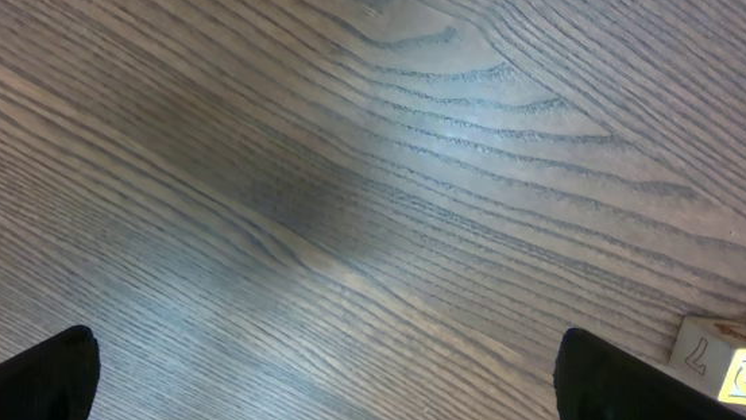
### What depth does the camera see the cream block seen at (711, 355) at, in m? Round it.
Depth: 0.21 meters.

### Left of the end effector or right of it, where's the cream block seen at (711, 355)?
For the cream block seen at (711, 355), it's right.

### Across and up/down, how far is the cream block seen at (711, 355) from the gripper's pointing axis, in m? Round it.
Move the gripper 0.19 meters to the right and 0.09 meters down.

